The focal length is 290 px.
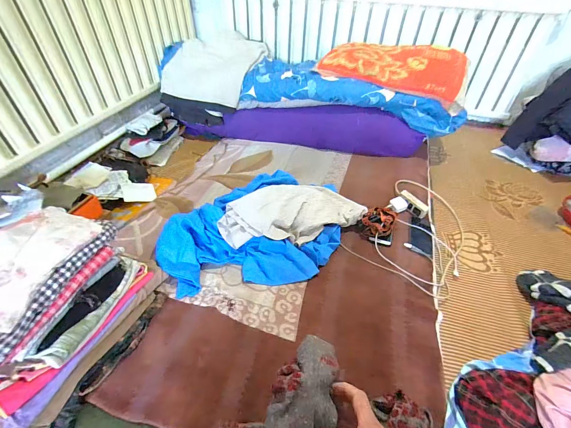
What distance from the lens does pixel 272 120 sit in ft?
5.037

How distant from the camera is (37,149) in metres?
1.076

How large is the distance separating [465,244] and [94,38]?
5.506 feet

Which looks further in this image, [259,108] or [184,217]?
[259,108]

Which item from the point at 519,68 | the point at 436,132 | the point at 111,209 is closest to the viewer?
the point at 111,209

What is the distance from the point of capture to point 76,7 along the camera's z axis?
3.692ft

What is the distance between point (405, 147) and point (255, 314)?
114.5 cm

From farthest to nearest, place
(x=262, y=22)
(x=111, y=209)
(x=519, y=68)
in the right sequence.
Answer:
(x=262, y=22) → (x=519, y=68) → (x=111, y=209)

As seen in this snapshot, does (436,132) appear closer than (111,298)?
No

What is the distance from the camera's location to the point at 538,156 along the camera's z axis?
134.0 centimetres

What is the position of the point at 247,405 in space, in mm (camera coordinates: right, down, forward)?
(-78, 395, 593)

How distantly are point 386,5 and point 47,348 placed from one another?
190.3 centimetres

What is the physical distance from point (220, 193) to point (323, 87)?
2.222 feet

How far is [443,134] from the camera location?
1.286m

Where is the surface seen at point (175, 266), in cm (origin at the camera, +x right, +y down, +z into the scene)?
(-31.8, 15.4, 83.9)

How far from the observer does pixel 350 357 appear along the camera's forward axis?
2.262 feet

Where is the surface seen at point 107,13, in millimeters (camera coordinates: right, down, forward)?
(-773, -873, 1255)

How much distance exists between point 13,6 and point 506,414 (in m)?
1.747

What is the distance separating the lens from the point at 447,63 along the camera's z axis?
1178 mm

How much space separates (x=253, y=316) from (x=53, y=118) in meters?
1.068

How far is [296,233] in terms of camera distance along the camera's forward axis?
0.901 metres

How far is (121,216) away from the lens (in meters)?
1.128

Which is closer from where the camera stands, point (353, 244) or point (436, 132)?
point (353, 244)
